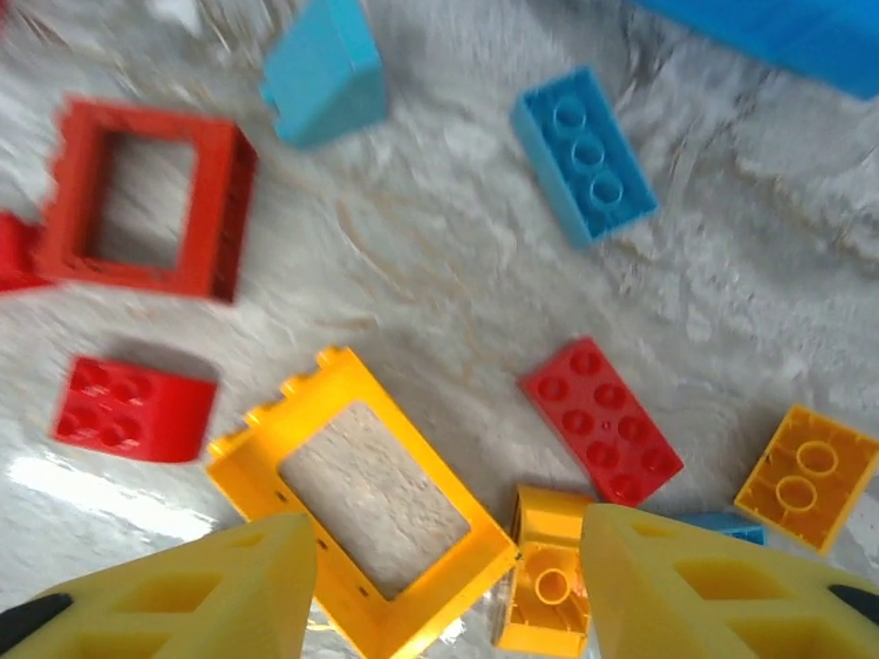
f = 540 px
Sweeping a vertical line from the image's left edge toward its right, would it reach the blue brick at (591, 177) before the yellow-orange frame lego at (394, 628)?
no
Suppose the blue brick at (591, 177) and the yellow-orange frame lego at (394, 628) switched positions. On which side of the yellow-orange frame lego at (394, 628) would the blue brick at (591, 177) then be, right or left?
left
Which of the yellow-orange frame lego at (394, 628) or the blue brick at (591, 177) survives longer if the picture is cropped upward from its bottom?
the blue brick
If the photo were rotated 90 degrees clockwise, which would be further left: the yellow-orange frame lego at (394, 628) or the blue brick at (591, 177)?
the yellow-orange frame lego
